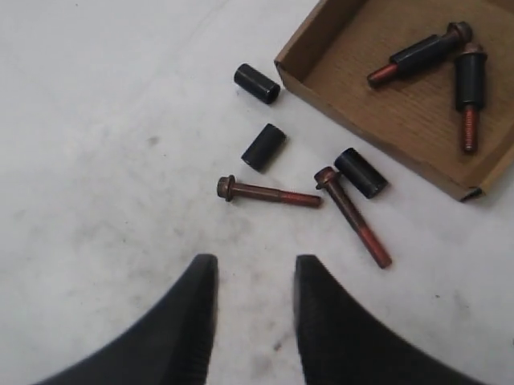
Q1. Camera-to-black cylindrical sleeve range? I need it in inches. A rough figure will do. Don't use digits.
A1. Eleven inches.

